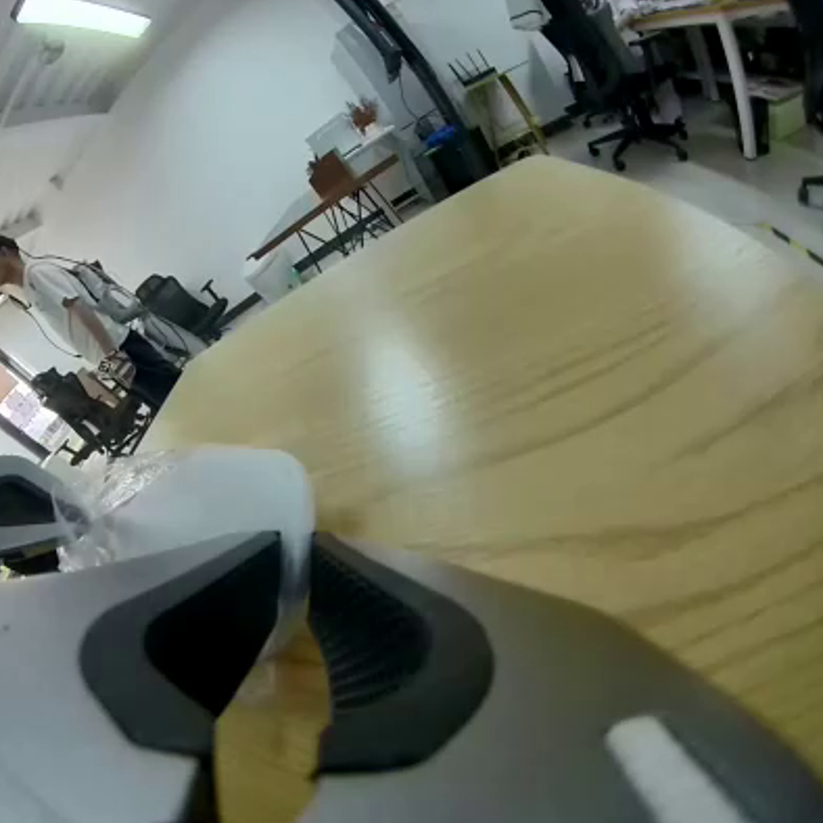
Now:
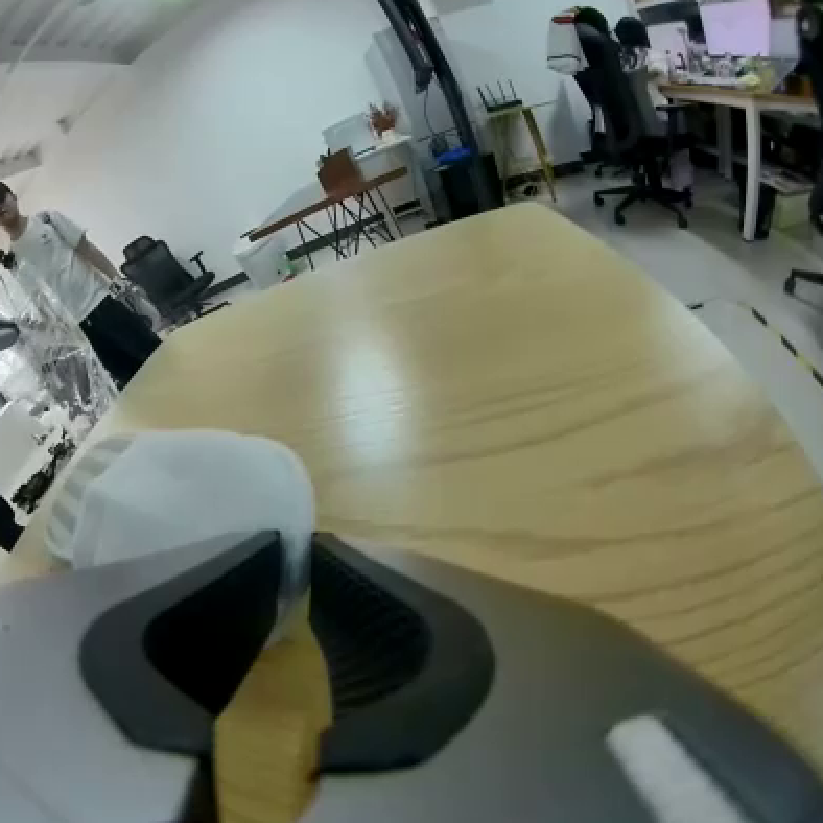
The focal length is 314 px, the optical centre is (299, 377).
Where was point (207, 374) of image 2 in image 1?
[231, 397]
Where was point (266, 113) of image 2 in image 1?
[248, 133]
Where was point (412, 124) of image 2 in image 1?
[392, 113]
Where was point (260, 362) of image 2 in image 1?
[281, 376]
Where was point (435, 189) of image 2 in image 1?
[429, 173]
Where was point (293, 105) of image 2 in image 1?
[272, 119]
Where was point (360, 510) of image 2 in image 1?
[412, 521]
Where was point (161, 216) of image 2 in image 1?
[166, 250]
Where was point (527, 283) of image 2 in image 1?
[547, 240]
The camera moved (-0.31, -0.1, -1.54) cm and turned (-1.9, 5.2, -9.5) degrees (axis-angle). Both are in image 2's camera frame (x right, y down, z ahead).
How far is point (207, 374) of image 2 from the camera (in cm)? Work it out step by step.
Same point in image 1: (231, 397)
Lens distortion: small
With the camera's turn undone = (231, 397) rotated by (1.9, -5.2, 9.5) degrees = (199, 373)
Disparity in x = 199 - 207 = -8 px, too small to triangulate
Depth ≈ 35.0 cm
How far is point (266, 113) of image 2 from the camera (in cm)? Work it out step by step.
Same point in image 1: (248, 133)
Lens distortion: too large to triangulate
Depth ≈ 243.2 cm
